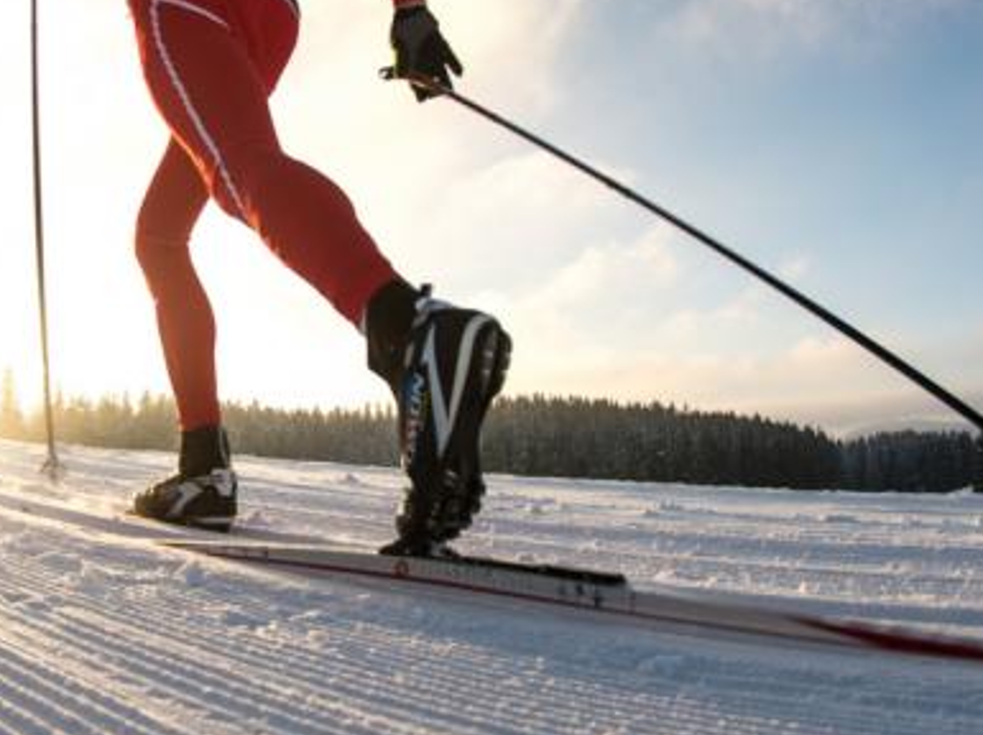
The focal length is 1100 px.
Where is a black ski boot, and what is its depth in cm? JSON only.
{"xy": [442, 419], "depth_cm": 145.0}
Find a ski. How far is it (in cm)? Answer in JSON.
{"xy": [667, 608], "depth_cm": 129.2}
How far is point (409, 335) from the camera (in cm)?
145.9
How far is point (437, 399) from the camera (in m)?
1.444
